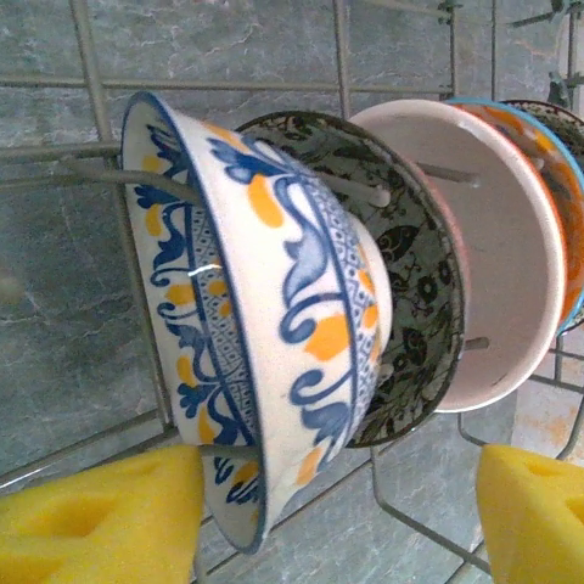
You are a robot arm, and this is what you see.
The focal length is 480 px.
- In a per-half count of items, which half's total, left or right, does the dish rack at pixel (21,475) add to?
= left
- If you faced the camera, which of your ears, right or left, would be farther from the dish rack at pixel (21,475)?
= left
